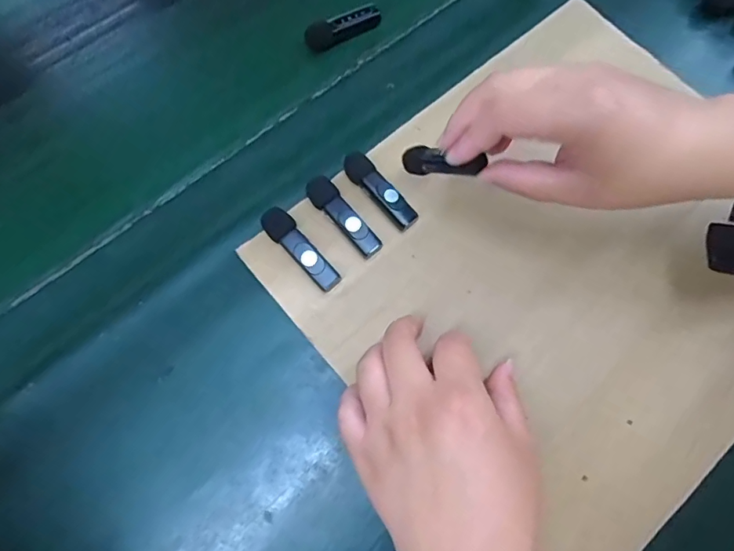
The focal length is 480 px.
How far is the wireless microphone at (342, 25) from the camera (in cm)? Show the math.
Opposite edges: (304, 42), (381, 16)
Real size across the line of sight ≈ 6.6 cm
Size in pixels = √((381 − 304)² + (42 − 16)²) = 81 px
Depth = focal length × real size / size in pixels = 480 × 6.6 / 81 = 39.1 cm
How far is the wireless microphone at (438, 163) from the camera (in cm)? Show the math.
Opposite edges: (401, 157), (487, 165)
Real size across the line of sight ≈ 5.4 cm
Size in pixels = √((487 − 401)² + (165 − 157)²) = 86 px
Depth = focal length × real size / size in pixels = 480 × 5.4 / 86 = 30.1 cm
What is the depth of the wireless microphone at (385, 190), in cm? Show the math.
Opposite edges: (346, 155), (410, 226)
Real size across the line of sight ≈ 6.6 cm
Size in pixels = √((410 − 346)² + (226 − 155)²) = 96 px
Depth = focal length × real size / size in pixels = 480 × 6.6 / 96 = 33.0 cm
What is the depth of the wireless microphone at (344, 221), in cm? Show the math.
Opposite edges: (311, 180), (373, 255)
Real size across the line of sight ≈ 6.6 cm
Size in pixels = √((373 − 311)² + (255 − 180)²) = 97 px
Depth = focal length × real size / size in pixels = 480 × 6.6 / 97 = 32.7 cm
